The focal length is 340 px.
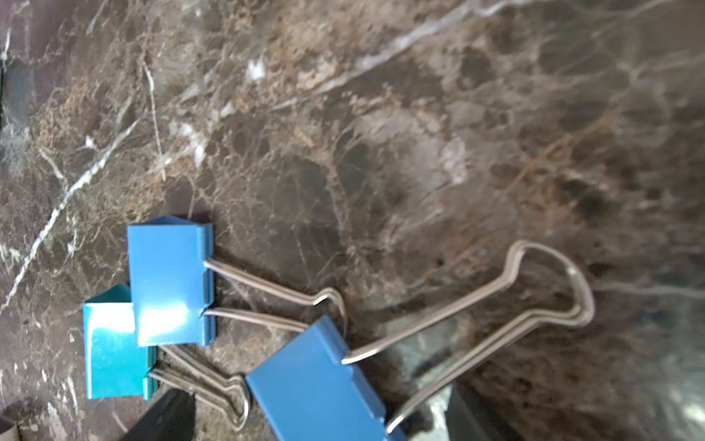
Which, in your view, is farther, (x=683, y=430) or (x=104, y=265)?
(x=104, y=265)

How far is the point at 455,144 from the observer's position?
0.10 meters

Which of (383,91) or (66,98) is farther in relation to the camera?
(66,98)

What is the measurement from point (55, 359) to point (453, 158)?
0.30 meters

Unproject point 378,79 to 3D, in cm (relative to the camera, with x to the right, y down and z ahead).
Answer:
(0.7, -4.0, 10.3)

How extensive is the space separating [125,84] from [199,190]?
69 mm

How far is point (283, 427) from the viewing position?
10.9 centimetres

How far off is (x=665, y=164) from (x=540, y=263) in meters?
0.03

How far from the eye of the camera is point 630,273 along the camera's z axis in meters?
0.09

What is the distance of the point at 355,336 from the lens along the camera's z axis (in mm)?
119

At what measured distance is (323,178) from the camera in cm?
11.6

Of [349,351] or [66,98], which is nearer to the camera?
[349,351]

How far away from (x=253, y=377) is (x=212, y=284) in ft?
0.16

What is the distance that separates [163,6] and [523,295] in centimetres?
17.0

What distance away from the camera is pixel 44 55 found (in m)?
0.18

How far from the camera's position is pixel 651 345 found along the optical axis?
0.09 meters

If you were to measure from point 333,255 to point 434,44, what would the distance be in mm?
67

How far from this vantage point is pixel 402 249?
0.11 m

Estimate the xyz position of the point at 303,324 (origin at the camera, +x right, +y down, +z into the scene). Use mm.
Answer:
(-19, 37, 127)

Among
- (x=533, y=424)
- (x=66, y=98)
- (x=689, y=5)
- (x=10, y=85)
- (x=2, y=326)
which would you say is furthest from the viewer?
(x=2, y=326)

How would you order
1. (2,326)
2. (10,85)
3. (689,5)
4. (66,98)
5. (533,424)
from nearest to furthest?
(689,5) < (533,424) < (66,98) < (10,85) < (2,326)

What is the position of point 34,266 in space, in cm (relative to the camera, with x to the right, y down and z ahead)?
(-23.7, 3.2, 22.7)

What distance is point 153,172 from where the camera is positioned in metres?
0.15
